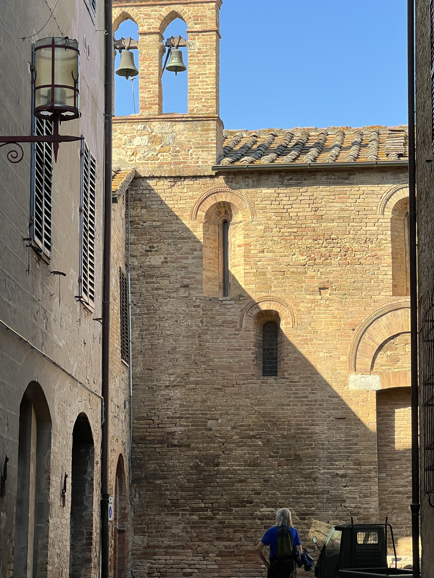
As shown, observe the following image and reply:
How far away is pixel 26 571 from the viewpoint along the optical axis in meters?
10.2

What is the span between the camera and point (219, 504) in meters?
19.6

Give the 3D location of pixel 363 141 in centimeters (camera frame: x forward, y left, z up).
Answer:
(2211, -315, 317)

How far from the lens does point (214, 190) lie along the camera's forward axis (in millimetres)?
20899

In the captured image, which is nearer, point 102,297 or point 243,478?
point 102,297

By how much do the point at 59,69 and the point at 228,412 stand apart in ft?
44.0

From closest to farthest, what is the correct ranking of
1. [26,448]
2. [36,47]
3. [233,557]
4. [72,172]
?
[36,47], [26,448], [72,172], [233,557]

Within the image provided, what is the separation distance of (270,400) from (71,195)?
8.69m

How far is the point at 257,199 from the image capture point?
818 inches

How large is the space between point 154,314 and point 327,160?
4608 mm

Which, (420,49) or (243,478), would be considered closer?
(420,49)

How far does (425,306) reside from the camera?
12.1 m

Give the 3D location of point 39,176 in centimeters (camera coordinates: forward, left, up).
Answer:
(1052, 181, 115)

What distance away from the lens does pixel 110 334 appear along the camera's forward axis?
1744 centimetres

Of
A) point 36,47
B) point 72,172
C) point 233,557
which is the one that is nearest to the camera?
point 36,47

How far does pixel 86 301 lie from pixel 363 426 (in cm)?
824

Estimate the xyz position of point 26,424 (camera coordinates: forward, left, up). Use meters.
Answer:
(10.44, 1.94, -1.38)

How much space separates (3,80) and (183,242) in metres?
11.7

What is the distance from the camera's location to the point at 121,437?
1870cm

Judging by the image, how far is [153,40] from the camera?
70.1ft

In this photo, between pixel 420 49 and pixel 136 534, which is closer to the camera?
pixel 420 49

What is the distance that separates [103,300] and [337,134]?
10.1 meters

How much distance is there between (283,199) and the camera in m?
20.7
